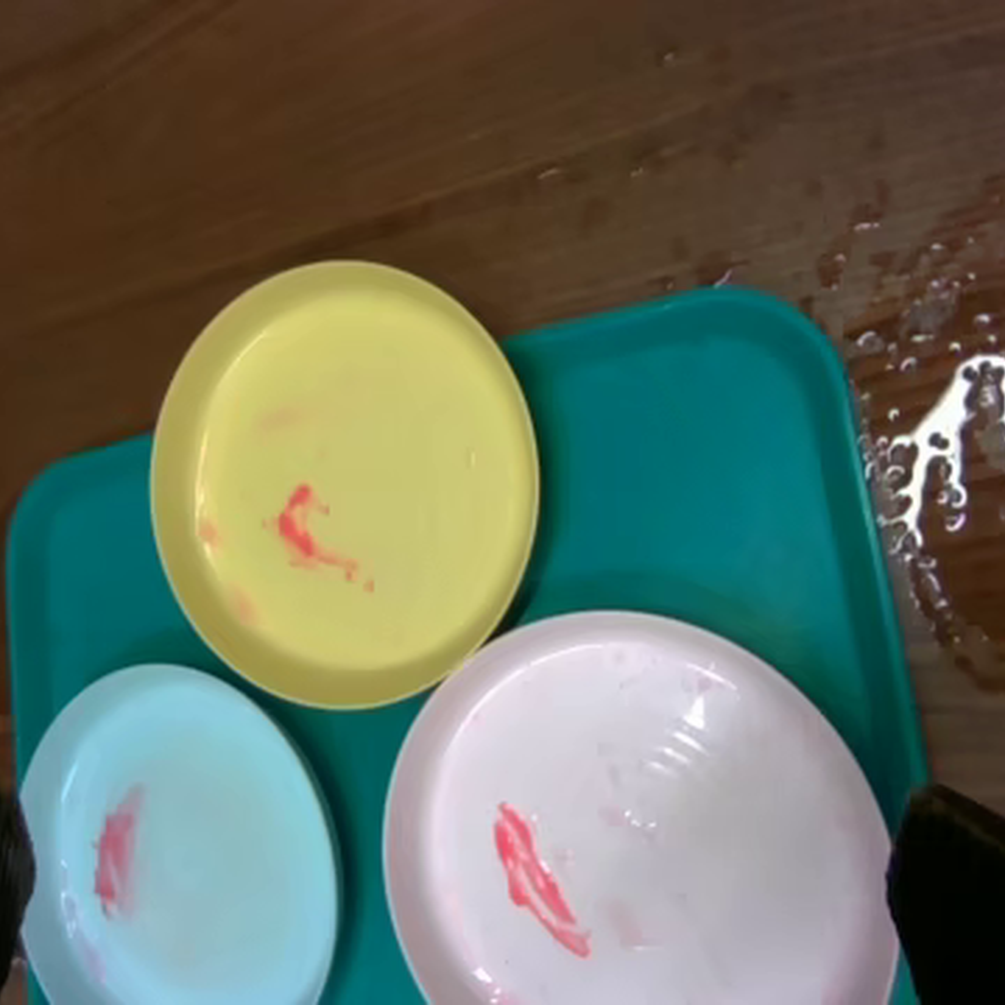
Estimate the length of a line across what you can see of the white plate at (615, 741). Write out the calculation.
Actual size ~ 17.8 cm
Opposite edges: (389, 809), (877, 809)
Size in the image = 877 - 389 = 488 px
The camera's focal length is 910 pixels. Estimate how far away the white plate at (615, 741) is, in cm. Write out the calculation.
Distance from the camera = focal length * actual size / size in the image = 910 * 17.8 / 488 = 33.2 cm
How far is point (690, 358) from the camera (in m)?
0.35
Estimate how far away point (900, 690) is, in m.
0.30
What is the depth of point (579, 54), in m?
0.39
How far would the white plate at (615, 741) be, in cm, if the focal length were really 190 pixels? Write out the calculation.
Distance from the camera = focal length * actual size / size in the image = 190 * 17.8 / 488 = 6.9 cm
